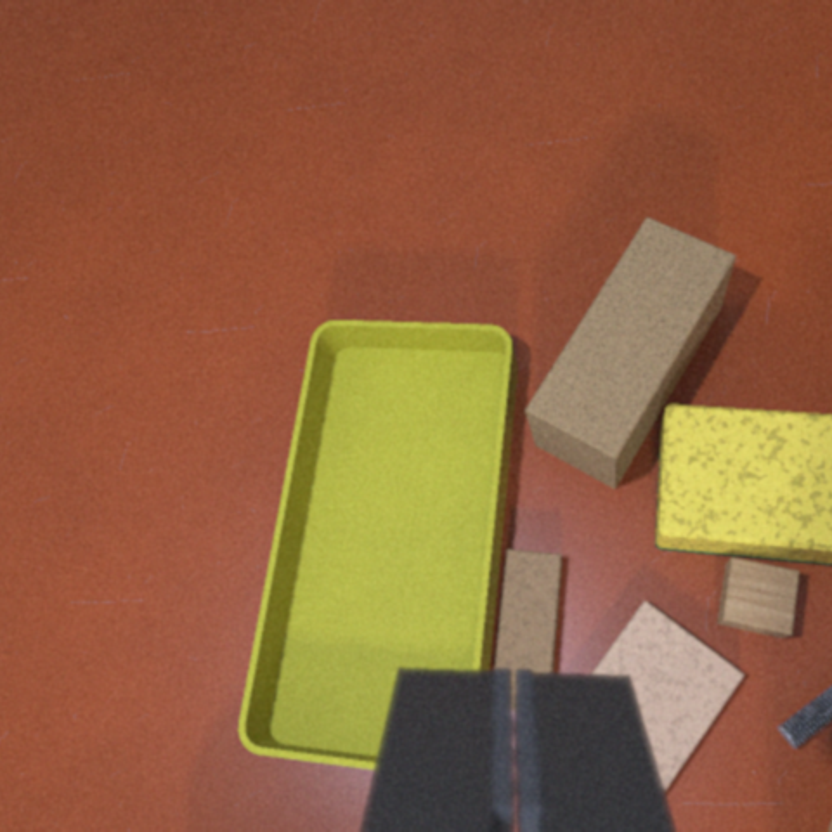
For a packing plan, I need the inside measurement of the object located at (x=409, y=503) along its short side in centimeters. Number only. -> 10.4
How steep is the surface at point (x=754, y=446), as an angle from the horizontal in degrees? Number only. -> 0
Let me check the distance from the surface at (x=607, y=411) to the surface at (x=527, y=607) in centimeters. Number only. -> 10.3
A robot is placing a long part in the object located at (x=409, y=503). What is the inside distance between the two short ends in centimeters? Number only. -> 21.5
